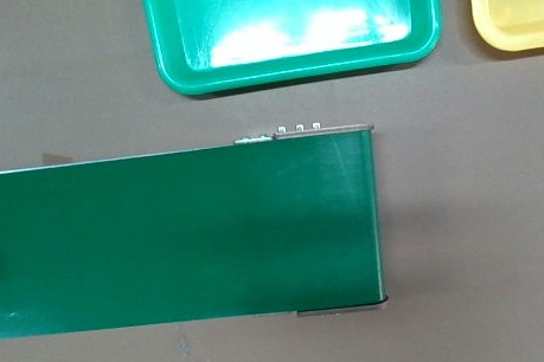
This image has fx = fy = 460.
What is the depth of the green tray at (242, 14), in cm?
39.9
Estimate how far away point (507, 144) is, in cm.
44.1
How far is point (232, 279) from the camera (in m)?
0.396
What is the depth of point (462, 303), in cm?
47.8
